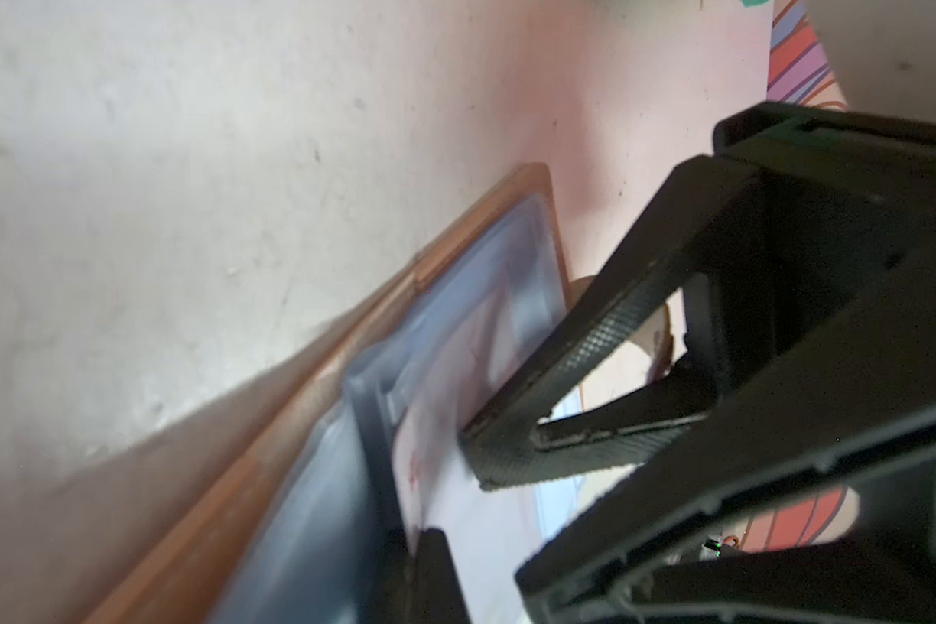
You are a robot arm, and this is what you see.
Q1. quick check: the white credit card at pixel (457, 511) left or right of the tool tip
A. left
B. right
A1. B. right

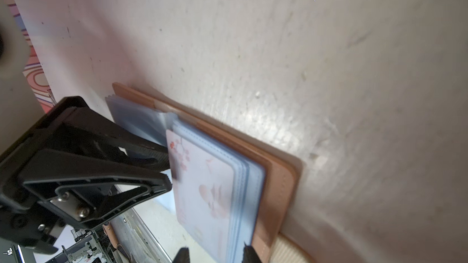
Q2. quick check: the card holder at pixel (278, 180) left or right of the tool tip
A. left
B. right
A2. B. right

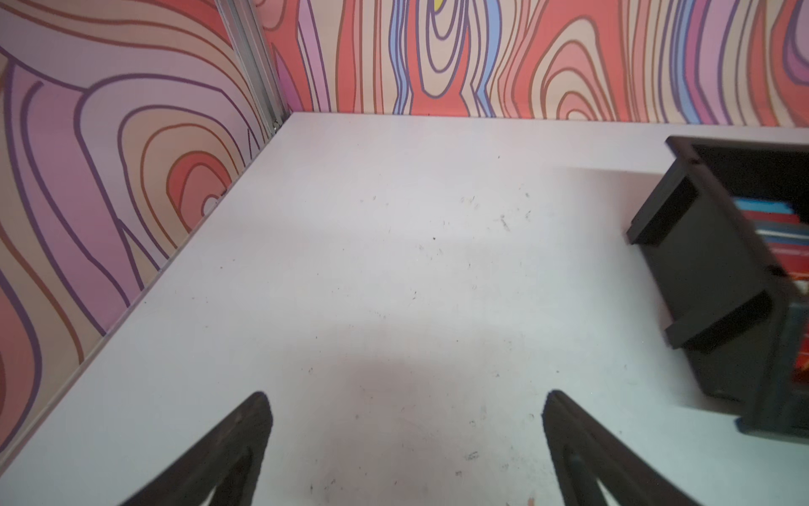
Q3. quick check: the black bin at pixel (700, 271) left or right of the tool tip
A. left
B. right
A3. B. right

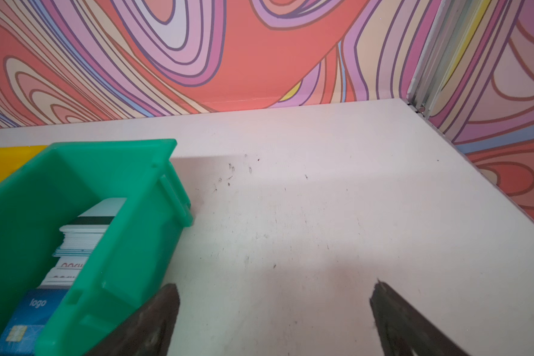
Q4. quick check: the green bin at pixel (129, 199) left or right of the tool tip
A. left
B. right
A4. A. left

